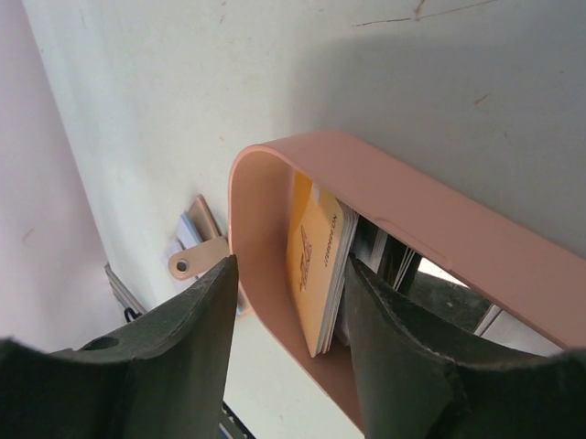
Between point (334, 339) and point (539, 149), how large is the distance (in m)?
0.12

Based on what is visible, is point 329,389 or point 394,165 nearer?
point 394,165

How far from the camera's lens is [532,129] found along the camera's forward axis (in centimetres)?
11.5

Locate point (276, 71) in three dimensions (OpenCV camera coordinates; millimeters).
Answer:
(-9, -74, 197)

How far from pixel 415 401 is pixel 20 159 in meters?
0.85

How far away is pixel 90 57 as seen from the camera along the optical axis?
0.44 meters

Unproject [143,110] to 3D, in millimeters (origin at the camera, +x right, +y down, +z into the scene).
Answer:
(-137, -100, 360)

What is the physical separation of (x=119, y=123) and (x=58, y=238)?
48.6cm

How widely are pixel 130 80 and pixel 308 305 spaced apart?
29.4cm

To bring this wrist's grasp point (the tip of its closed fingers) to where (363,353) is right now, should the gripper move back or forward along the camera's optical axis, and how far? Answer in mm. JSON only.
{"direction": "back", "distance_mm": 41}

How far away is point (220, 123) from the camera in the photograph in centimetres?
25.7

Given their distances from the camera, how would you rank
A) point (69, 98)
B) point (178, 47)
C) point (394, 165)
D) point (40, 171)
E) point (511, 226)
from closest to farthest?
point (511, 226) < point (394, 165) < point (178, 47) < point (69, 98) < point (40, 171)

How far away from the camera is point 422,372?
0.201ft

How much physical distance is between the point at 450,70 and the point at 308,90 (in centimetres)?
7.2

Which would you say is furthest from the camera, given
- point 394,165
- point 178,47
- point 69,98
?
point 69,98

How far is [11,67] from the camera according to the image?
0.68 metres

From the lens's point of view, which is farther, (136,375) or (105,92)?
(105,92)

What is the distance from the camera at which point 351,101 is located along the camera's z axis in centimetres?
16.5

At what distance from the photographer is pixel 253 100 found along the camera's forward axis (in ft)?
0.72

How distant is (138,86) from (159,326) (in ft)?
1.06

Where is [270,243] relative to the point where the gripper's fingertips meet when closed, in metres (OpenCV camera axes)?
(-0.011, -0.004, 0.054)

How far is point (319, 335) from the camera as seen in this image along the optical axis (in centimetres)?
17.5

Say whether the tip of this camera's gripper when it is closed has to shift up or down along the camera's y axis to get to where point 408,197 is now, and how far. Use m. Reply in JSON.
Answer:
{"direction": "up", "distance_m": 0.024}

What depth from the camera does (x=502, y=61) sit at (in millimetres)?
115

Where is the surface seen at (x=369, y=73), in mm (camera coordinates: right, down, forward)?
(30, -57, 153)

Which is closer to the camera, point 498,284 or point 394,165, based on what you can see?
point 498,284

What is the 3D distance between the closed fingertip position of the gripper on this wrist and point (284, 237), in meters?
0.06
